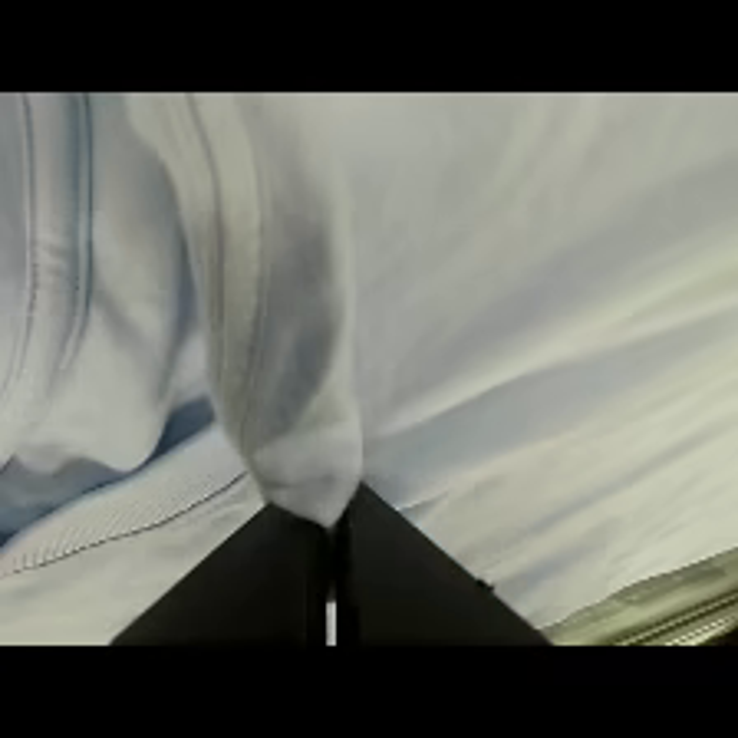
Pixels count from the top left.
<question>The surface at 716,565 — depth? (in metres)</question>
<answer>0.506</answer>
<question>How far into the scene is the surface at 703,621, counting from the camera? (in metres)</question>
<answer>0.593</answer>
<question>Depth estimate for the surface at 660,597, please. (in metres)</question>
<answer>0.505</answer>
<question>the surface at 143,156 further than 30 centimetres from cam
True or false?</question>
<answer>false</answer>
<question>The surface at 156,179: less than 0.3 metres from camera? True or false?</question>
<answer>true</answer>
